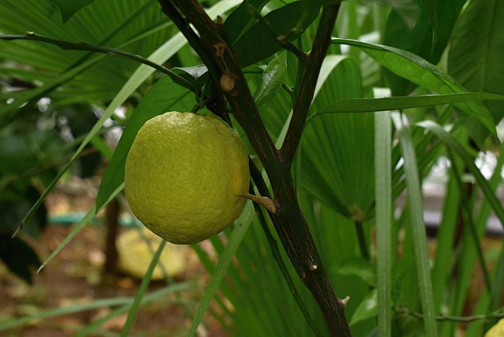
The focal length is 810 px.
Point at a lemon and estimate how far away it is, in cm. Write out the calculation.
Pixel: (186, 177)
Opposite edges: (183, 243), (188, 112)
Apparent size = √((188 − 183)² + (243 − 112)²) = 131 px
True size ≈ 9.1 cm
Depth = focal length × true size ÷ apparent size = 810 × 9.1 ÷ 131 = 56.3 cm
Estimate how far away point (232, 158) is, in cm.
56.2
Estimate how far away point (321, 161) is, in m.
0.901
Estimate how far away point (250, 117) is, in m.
0.545
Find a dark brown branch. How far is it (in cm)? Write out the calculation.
Pixel: (309, 82)
Opposite edges: (285, 161), (332, 5)
Apparent size = √((332 − 285)² + (161 − 5)²) = 163 px
True size ≈ 10.8 cm
Depth = focal length × true size ÷ apparent size = 810 × 10.8 ÷ 163 = 53.7 cm
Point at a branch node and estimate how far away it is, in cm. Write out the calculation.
Pixel: (261, 202)
Opposite edges: (237, 194), (276, 208)
Apparent size = √((276 − 237)² + (208 − 194)²) = 41 px
True size ≈ 2.9 cm
Depth = focal length × true size ÷ apparent size = 810 × 2.9 ÷ 41 = 57.3 cm
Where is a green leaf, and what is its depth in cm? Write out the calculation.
Pixel: (425, 80)
Opposite edges: (333, 38), (494, 124)
Apparent size = √((494 − 333)² + (124 − 38)²) = 183 px
True size ≈ 14.6 cm
Depth = focal length × true size ÷ apparent size = 810 × 14.6 ÷ 183 = 64.6 cm
